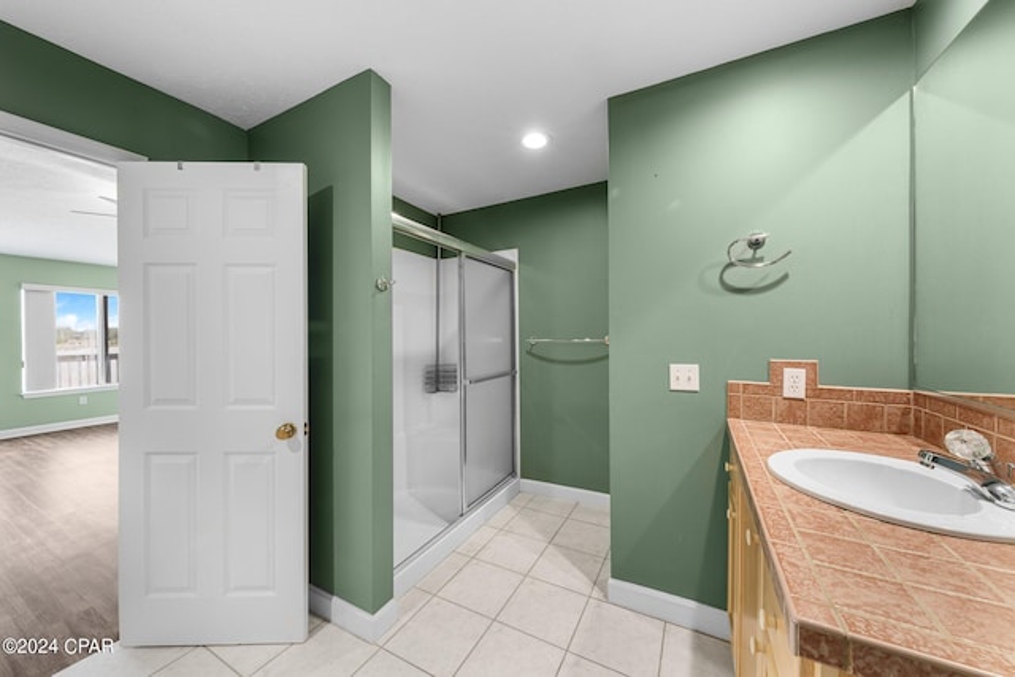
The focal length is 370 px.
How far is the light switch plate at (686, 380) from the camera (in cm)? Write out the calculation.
Endpoints: (668, 378), (700, 378)
Physical size ≈ 13.8 cm
Size in the image = 700 - 668 = 32 px
Depth = focal length × physical size / size in the image = 370 × 13.8 / 32 = 159.6 cm
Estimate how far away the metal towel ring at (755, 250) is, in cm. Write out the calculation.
Endpoints: (725, 251), (792, 251)
Physical size ≈ 26.8 cm
Size in the image = 792 - 725 = 67 px
Depth = focal length × physical size / size in the image = 370 × 26.8 / 67 = 148.0 cm
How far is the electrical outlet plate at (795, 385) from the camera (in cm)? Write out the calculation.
Endpoints: (794, 367), (794, 399)
Physical size ≈ 12.4 cm
Size in the image = 399 - 367 = 32 px
Depth = focal length × physical size / size in the image = 370 × 12.4 / 32 = 143.4 cm
